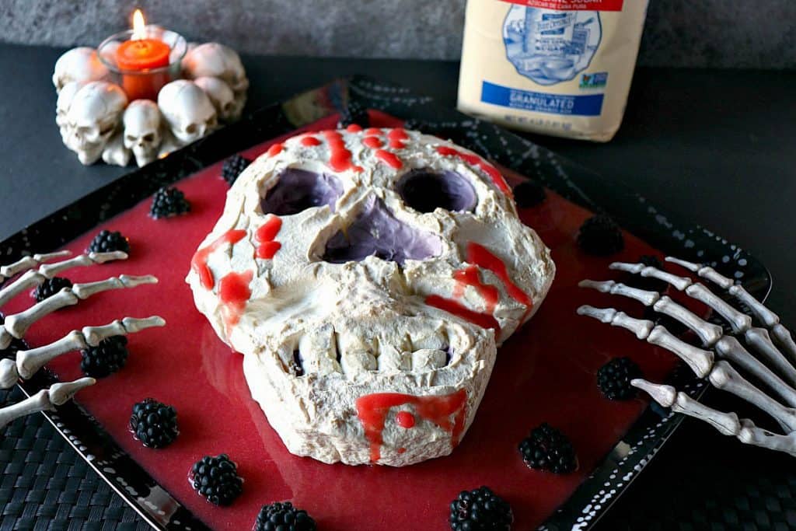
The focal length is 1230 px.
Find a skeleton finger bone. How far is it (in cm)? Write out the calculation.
Pixel: (78, 342)
Edges: (17, 365), (160, 317)
Apparent span = sqrt((160 - 17)**2 + (365 - 317)**2) = 151 px
Real span ~ 7.3 cm
Distance from the camera = focal length * real span / apparent span = 1230 * 7.3 / 151 = 59.5 cm
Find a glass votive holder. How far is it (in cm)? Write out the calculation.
Pixel: (143, 75)
Edges: (108, 69), (184, 56)
Apparent span = sqrt((184 - 108)**2 + (69 - 56)**2) = 77 px
Real span ~ 4.7 cm
Distance from the camera = focal length * real span / apparent span = 1230 * 4.7 / 77 = 75.1 cm
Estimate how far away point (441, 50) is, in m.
0.856
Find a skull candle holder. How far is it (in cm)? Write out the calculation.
Pixel: (144, 120)
Edges: (56, 113), (246, 81)
Apparent span = sqrt((246 - 56)**2 + (113 - 81)**2) = 193 px
Real span ~ 11.7 cm
Distance from the camera = focal length * real span / apparent span = 1230 * 11.7 / 193 = 74.6 cm
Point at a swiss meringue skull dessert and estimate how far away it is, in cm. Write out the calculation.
Pixel: (368, 288)
Edges: (350, 463), (388, 129)
Apparent span = sqrt((388 - 350)**2 + (463 - 129)**2) = 336 px
Real span ~ 16.5 cm
Distance from the camera = focal length * real span / apparent span = 1230 * 16.5 / 336 = 60.4 cm
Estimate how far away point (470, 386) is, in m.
0.570
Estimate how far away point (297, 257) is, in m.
0.608
